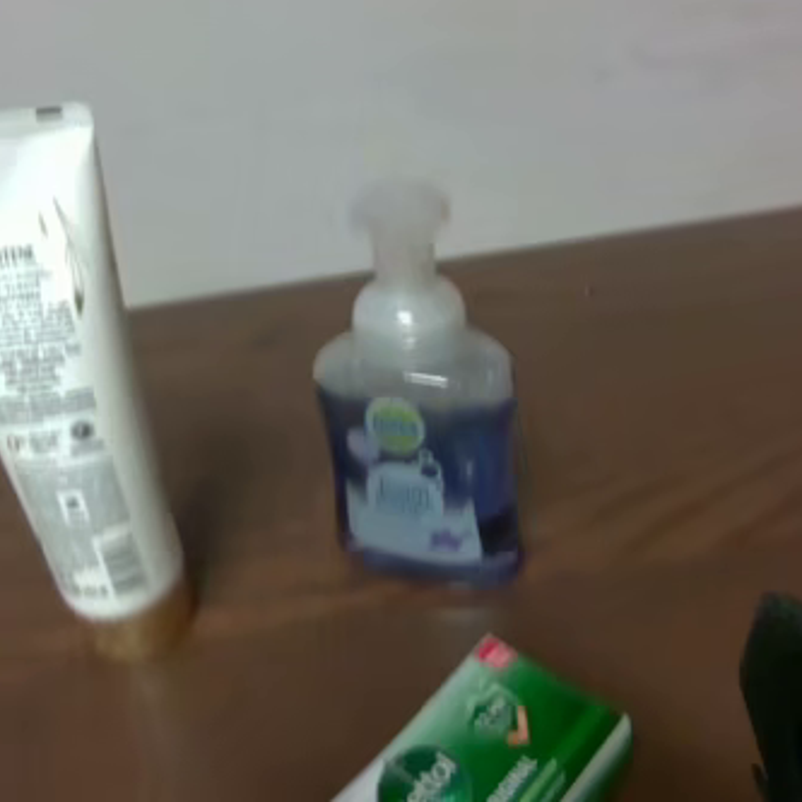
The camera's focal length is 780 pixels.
fingers to the white tube forward along the gripper's pointing direction - 6.2 inches
up-down alignment to the green box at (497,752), tool frame - down by 4.6 inches
measured depth of the green box - 8.5 inches
